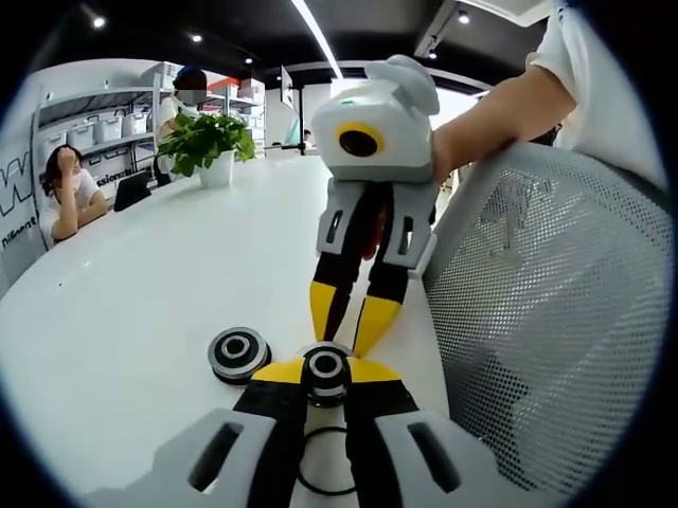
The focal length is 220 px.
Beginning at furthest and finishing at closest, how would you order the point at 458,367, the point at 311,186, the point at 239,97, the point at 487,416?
1. the point at 239,97
2. the point at 311,186
3. the point at 458,367
4. the point at 487,416

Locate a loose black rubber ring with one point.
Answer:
(323, 492)

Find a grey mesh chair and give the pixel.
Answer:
[540,319]

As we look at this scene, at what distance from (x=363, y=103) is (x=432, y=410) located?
18.4 cm

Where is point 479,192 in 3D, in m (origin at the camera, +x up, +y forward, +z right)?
(0.073, 0.204, 0.163)

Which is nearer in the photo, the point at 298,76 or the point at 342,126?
the point at 342,126

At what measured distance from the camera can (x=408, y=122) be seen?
0.102 meters

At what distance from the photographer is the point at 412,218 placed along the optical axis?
0.456 feet

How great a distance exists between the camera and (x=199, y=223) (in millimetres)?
383

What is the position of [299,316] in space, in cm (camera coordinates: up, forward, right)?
(-5.1, 18.3, -2.9)

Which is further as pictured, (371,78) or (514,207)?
(514,207)

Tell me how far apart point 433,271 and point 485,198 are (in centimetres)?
10.4

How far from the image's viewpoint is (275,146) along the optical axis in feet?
6.190

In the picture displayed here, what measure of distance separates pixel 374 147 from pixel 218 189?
2.277 feet

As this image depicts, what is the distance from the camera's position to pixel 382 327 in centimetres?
13.2

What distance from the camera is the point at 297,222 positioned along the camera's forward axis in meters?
0.374

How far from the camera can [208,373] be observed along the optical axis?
12.6 cm

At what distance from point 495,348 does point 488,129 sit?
21.8 cm

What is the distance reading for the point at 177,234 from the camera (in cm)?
34.2
